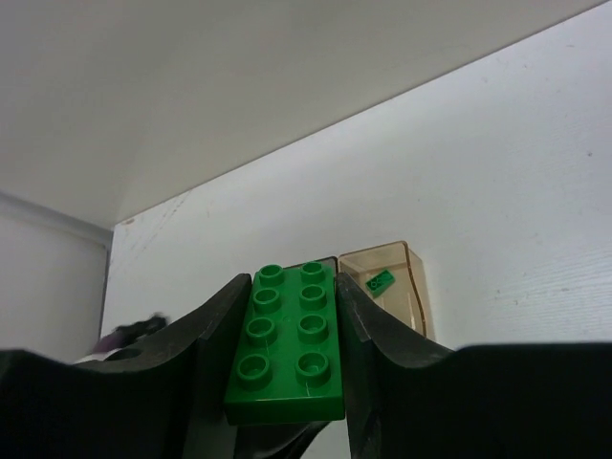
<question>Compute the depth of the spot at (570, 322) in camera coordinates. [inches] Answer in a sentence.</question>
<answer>From where the picture was taken, the spot at (570, 322) is about 13.5 inches away.</answer>
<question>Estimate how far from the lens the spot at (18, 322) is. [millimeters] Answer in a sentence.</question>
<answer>The depth of the spot at (18, 322) is 716 millimeters.</answer>
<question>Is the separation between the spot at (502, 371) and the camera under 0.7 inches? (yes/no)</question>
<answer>no</answer>
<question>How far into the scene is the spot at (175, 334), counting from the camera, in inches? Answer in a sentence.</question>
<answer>The estimated depth of the spot at (175, 334) from the camera is 3.4 inches.</answer>
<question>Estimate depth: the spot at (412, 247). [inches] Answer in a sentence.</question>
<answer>Measured from the camera, the spot at (412, 247) is 17.6 inches away.</answer>
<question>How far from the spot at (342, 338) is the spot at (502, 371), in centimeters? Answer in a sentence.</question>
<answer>The direct distance between the spot at (502, 371) and the spot at (342, 338) works out to 8.1 centimeters.</answer>
